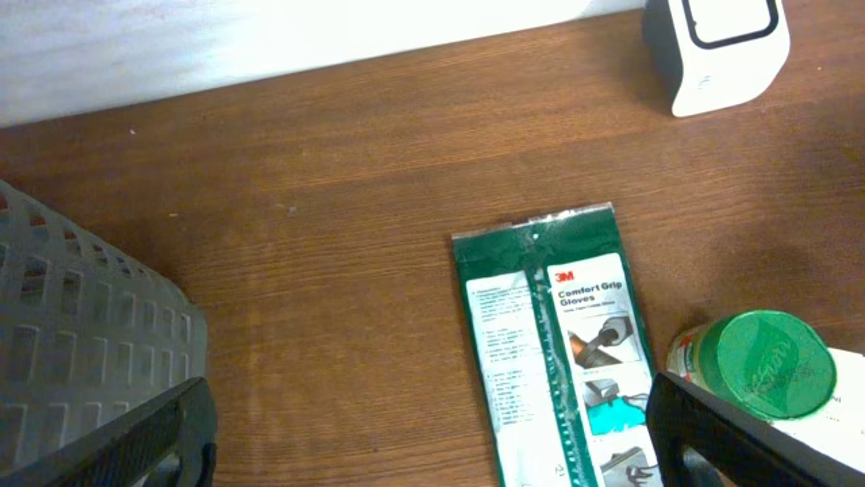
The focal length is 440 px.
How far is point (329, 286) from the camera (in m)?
0.403
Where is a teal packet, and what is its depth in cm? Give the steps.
Location: (562, 356)
Edge pixels: (481, 375), (646, 341)
Span in pixels = √((646 - 481)² + (375 - 341)²) = 168 px
Real span ≈ 13.3 cm
Distance = focal length × real span / span in pixels = 440 × 13.3 / 168 = 34.8 cm
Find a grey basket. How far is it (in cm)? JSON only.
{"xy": [103, 329], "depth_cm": 25.7}
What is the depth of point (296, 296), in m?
0.403
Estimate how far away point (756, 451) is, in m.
0.066
